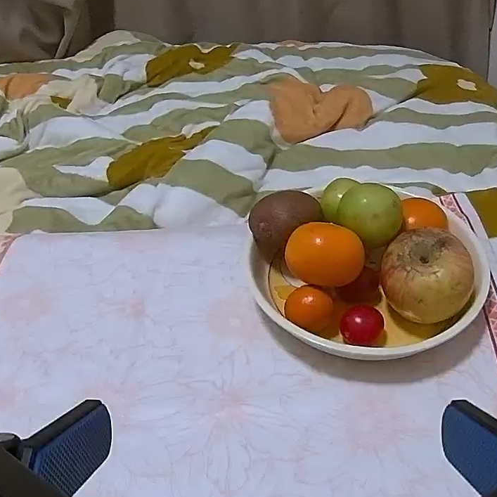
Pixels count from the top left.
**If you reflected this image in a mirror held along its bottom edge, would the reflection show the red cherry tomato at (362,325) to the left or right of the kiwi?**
right

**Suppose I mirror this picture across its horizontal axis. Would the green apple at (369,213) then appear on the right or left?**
right

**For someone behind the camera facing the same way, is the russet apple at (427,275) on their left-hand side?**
no

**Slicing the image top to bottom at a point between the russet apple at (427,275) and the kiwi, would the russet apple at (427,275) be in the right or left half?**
right

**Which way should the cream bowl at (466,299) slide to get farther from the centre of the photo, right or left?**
right

